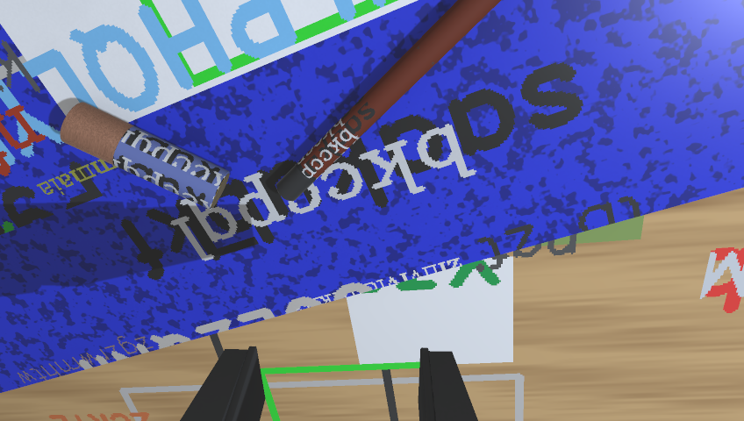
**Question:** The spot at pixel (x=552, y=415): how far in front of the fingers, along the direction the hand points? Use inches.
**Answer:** around 2.9 in

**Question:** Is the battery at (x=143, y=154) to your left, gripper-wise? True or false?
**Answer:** true

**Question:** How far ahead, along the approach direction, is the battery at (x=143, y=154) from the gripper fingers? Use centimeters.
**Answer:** around 6.6 cm

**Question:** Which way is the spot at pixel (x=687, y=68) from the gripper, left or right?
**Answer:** right

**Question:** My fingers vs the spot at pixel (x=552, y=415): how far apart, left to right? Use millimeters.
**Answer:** right: 85 mm

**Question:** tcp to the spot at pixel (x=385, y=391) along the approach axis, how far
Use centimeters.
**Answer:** around 7.6 cm

